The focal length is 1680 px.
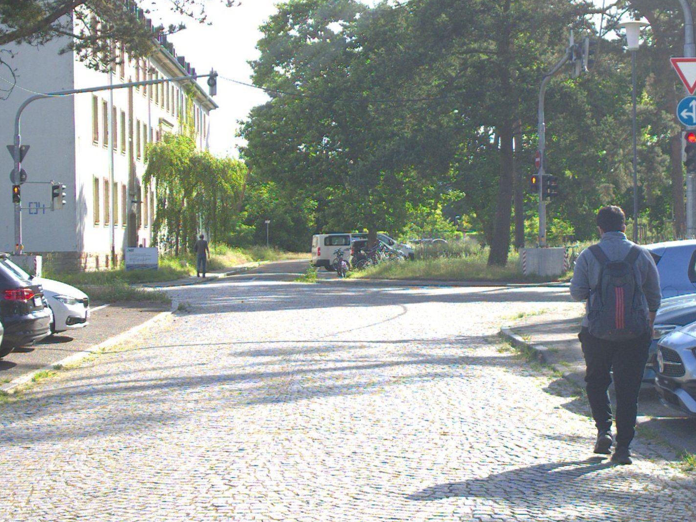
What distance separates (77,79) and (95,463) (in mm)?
56357

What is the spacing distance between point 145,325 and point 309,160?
4502 centimetres

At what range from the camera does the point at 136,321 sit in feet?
102

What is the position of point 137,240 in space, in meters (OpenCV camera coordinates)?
(-9.96, -0.97, 79.48)

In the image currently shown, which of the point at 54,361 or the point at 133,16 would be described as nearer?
the point at 54,361

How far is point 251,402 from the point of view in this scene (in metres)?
15.4

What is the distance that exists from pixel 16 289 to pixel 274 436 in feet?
26.6

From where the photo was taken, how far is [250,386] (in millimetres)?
17155

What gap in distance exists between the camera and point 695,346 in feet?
43.8

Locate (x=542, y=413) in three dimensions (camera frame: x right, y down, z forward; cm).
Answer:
(171, 133, 1472)

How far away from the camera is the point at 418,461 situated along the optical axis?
37.2ft

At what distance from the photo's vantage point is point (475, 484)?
10.3m

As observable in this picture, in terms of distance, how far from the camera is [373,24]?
2943 inches

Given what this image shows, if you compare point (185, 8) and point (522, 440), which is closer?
point (522, 440)

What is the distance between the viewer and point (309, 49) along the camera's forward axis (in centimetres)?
7465

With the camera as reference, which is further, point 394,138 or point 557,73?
point 394,138

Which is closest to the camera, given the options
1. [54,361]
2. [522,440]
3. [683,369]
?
[522,440]

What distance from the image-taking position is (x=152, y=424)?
13744 mm

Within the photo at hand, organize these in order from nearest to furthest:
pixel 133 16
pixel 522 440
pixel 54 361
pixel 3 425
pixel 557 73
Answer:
pixel 522 440 → pixel 3 425 → pixel 54 361 → pixel 133 16 → pixel 557 73

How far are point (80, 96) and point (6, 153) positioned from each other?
3.69 m

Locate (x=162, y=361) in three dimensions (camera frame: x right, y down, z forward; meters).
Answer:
(-2.33, 1.26, 21.18)

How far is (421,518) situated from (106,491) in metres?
2.06

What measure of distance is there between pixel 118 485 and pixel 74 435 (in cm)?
314
